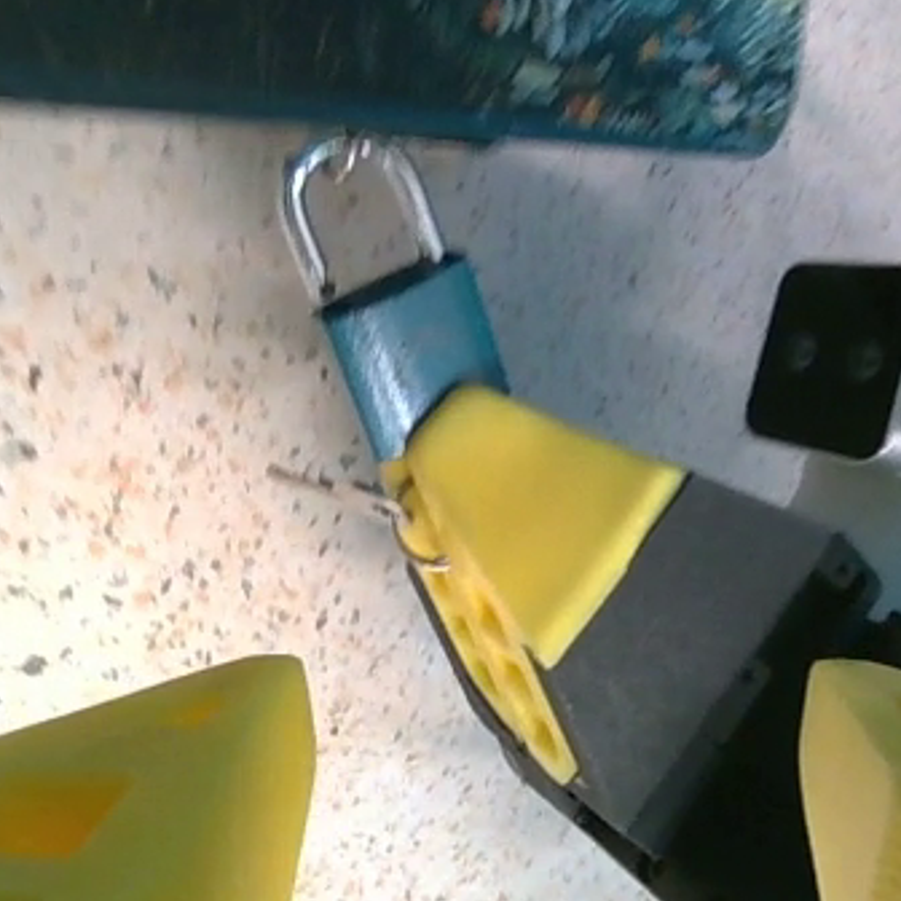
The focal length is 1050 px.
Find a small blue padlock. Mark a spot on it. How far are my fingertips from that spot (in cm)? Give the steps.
Where the fingertips would meet: pixel (555, 714), depth ≈ 9.3 cm
Small blue padlock: pixel (414, 339), depth ≈ 15.2 cm
Ahead = object depth - fingertip depth = 15.2 - 9.3 = 5.9 cm
Right of the fingertips ≈ -2.0 cm
Down from the fingertips ≈ -3.3 cm
Total distance = sqrt(ahead^2 + right^2 + down^2) = sqrt(5.9^2 + (-2.0)^2 + (-3.3)^2) = 7.0 cm
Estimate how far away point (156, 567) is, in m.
0.19
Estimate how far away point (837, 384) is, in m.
0.22
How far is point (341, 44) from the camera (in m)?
0.11
